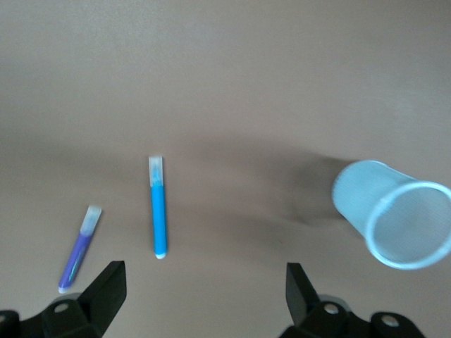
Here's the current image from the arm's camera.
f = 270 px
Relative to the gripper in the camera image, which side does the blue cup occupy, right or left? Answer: right
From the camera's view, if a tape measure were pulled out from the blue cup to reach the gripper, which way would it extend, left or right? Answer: left
